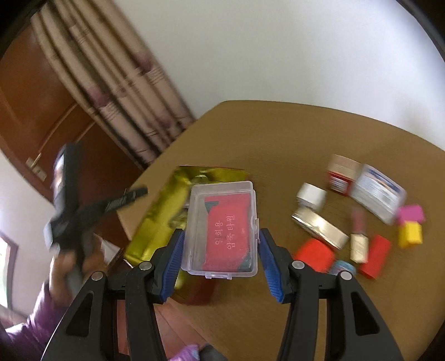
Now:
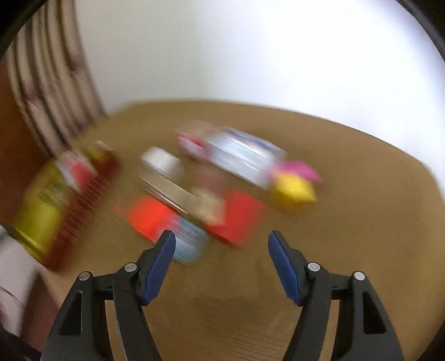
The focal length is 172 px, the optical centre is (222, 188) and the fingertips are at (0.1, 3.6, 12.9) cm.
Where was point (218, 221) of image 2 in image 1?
[364, 260]
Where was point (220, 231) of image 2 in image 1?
[363, 268]
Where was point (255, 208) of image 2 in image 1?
[387, 248]
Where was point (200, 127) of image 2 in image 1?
[351, 166]
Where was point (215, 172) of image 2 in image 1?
[355, 207]
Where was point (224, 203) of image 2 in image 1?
[367, 241]
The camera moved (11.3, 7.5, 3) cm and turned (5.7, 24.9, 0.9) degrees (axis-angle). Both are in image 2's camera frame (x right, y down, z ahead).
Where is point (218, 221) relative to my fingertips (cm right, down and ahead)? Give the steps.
Same point in image 1: (364, 260)
Lens distortion: too large to triangulate
Depth by eye ~ 17.3 cm
Right of the camera = (x - centre x) * depth / focal length = (218 - 222) * 17.3 / 172 = -0.4 cm
Down from the camera = (y - centre y) * depth / focal length = (221 - 188) * 17.3 / 172 = 3.3 cm
Offset = (right, down, depth) - fingertips = (-0.4, 3.3, 17.3) - (0.1, 3.6, 12.9) = (-0.5, -0.3, 4.4) cm
Would the fingertips close on that exact spot? no
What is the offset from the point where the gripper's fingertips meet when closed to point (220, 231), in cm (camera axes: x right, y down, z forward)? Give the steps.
Same point in image 1: (363, 268)
Lens distortion: too large to triangulate
Depth by eye ~ 16.6 cm
Right of the camera ~ -0.2 cm
Down from the camera ~ 4.3 cm
Offset = (right, down, depth) - fingertips = (-0.2, 4.3, 16.6) - (0.1, 3.6, 12.9) = (-0.3, 0.7, 3.7) cm
Would the fingertips close on that exact spot? no
